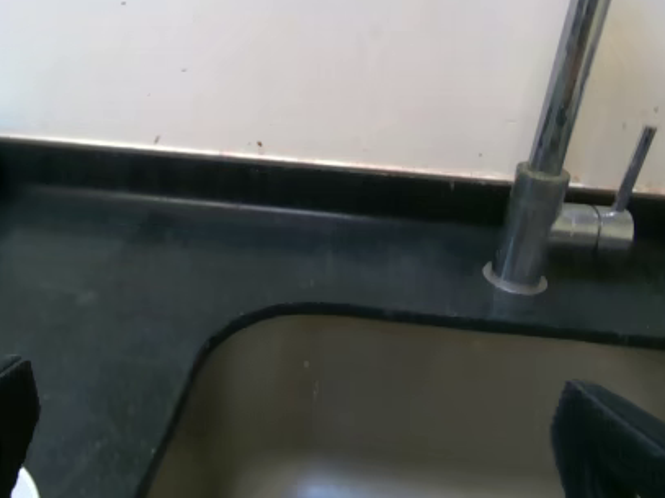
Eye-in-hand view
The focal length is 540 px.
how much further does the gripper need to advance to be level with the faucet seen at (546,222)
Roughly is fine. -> Along the gripper's pointing direction, the faucet seen at (546,222) lies ahead of the fingertips by 26 centimetres.
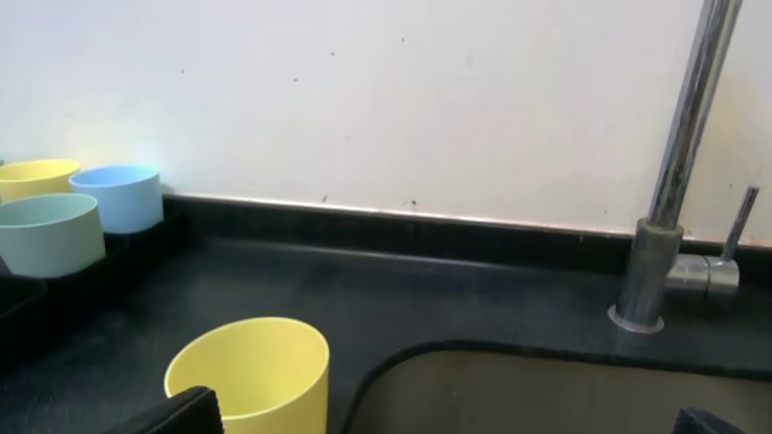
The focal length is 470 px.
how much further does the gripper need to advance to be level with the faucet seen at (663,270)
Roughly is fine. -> Along the gripper's pointing direction, the faucet seen at (663,270) lies ahead of the fingertips by 26 centimetres.
